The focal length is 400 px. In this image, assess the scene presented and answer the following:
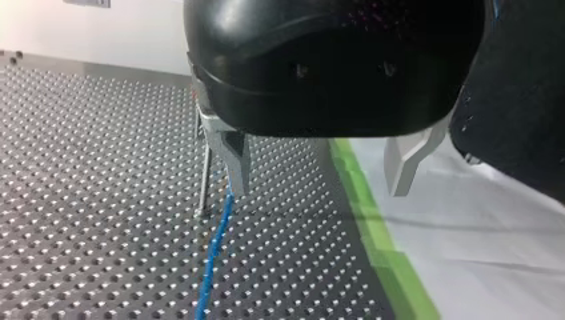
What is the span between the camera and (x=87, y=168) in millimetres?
498

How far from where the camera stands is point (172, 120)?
0.636m

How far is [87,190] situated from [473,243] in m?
0.500

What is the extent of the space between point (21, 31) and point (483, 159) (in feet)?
3.931

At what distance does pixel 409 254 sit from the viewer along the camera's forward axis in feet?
1.644

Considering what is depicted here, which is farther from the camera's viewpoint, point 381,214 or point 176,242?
point 381,214

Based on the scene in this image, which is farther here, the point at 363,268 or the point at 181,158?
the point at 181,158

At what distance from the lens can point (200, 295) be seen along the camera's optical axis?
0.383 metres

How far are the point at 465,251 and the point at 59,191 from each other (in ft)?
1.658

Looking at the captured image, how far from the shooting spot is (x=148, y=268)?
1.301ft

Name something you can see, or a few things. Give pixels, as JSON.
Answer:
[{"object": "cable", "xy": [215, 255]}, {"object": "thin post", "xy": [203, 182]}]

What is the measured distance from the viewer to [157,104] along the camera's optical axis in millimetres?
668

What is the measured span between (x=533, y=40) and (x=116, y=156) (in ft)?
2.258

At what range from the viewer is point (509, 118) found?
2.431ft

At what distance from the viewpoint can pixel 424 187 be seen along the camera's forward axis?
2.142ft

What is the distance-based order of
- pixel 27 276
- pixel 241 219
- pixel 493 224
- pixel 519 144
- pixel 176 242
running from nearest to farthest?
pixel 27 276
pixel 176 242
pixel 241 219
pixel 493 224
pixel 519 144

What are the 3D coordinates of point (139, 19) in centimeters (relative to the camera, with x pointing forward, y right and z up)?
(112.6, -40.9, 42.4)

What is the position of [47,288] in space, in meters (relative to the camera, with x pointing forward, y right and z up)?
(0.356, -0.210, -0.102)
